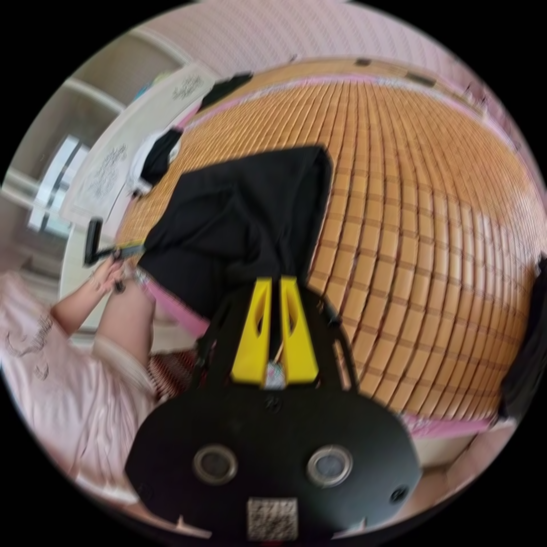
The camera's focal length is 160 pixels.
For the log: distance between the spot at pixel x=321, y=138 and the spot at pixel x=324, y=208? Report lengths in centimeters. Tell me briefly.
~17.3 cm

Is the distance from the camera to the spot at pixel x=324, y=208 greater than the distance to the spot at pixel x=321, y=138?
no

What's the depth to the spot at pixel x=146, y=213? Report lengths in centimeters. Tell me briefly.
Maybe 47.8 cm.

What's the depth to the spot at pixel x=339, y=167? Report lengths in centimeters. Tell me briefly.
Around 19.1 cm.

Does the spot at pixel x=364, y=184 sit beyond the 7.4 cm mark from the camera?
yes

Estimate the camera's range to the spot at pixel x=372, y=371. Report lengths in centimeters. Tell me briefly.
Roughly 13.4 cm from the viewpoint.

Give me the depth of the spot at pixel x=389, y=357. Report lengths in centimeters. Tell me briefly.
That's 13.0 cm.

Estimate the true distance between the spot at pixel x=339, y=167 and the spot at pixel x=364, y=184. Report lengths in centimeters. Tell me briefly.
approx 4.9 cm

